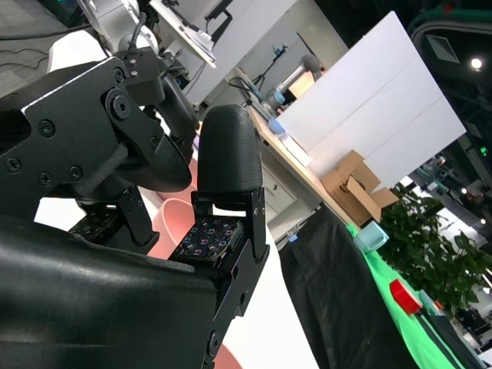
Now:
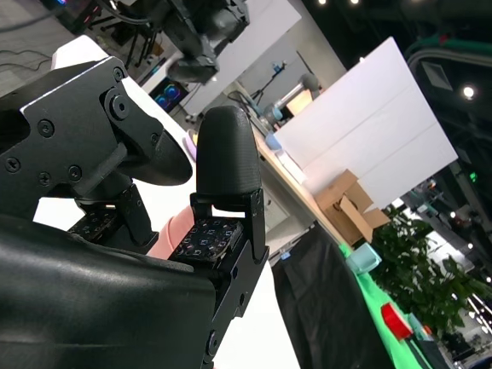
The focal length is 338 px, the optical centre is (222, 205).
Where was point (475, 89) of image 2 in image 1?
[483, 60]
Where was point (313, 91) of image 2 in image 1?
[314, 72]
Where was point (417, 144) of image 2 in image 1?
[423, 120]
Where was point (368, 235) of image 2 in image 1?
[377, 215]
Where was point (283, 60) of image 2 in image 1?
[283, 42]
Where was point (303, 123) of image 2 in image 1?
[306, 105]
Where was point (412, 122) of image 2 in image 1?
[417, 98]
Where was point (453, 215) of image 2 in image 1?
[464, 191]
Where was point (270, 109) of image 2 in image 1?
[272, 93]
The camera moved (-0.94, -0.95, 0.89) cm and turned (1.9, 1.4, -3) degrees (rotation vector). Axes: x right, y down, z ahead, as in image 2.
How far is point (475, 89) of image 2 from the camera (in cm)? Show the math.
In image 1: (483, 60)
Lens distortion: small
With the camera's turn undone = (483, 60) rotated by (-1.9, -1.4, 3) degrees = (474, 89)
Parallax in x = 474 − 475 = -1 px, too small to triangulate
Depth by eye ≈ 343.3 cm
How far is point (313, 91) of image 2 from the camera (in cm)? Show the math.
In image 1: (314, 72)
Lens distortion: small
With the camera's turn undone = (314, 72) rotated by (-1.9, -1.4, 3) degrees = (311, 90)
Parallax in x = 311 − 313 = -2 px, too small to triangulate
Depth by eye ≈ 248.4 cm
